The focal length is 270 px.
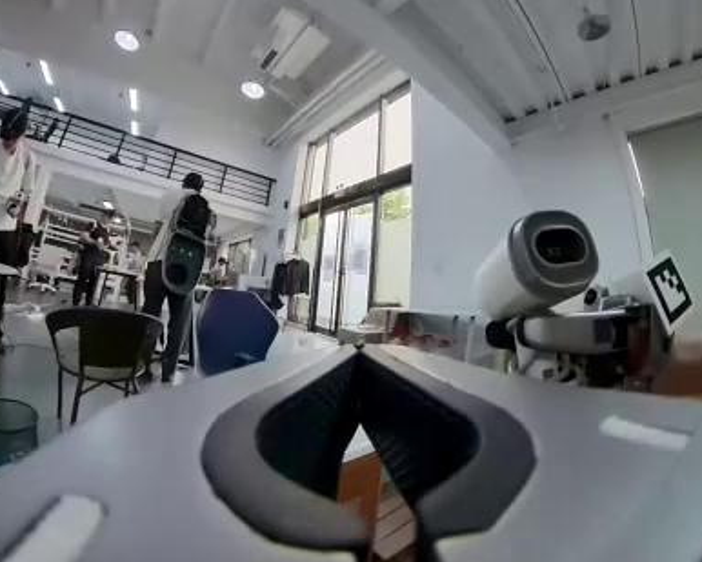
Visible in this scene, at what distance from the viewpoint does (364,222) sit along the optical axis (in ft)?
14.78

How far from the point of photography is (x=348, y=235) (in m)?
4.81

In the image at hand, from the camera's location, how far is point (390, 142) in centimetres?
411.9

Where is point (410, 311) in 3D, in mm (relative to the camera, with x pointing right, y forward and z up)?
(635, 2990, -346)

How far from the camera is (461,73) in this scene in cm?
162.3

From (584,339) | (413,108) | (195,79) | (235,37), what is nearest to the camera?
(584,339)

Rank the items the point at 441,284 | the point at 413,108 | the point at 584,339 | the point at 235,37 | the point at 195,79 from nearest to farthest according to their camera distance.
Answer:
the point at 584,339
the point at 441,284
the point at 413,108
the point at 235,37
the point at 195,79

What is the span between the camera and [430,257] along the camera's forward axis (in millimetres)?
3080

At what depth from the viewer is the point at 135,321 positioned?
1000mm

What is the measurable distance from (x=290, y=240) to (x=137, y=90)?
507.7 centimetres

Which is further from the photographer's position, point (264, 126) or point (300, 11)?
point (264, 126)

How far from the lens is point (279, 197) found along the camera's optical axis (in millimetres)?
6306

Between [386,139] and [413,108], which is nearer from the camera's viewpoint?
[413,108]

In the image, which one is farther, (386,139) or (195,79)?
(195,79)

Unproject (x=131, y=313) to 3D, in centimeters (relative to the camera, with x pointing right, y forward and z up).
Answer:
(-88.2, 97.8, -17.4)

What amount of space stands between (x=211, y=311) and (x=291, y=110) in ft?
22.47

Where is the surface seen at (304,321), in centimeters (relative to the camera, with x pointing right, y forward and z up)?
(-92.8, 561.0, -81.7)

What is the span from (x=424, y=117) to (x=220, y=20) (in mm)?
4562

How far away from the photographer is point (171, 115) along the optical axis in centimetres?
488.5

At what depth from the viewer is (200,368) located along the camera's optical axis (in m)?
1.26

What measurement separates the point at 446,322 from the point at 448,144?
2078 millimetres

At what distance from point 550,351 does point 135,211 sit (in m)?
7.85

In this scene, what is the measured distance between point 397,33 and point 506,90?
125.9 cm
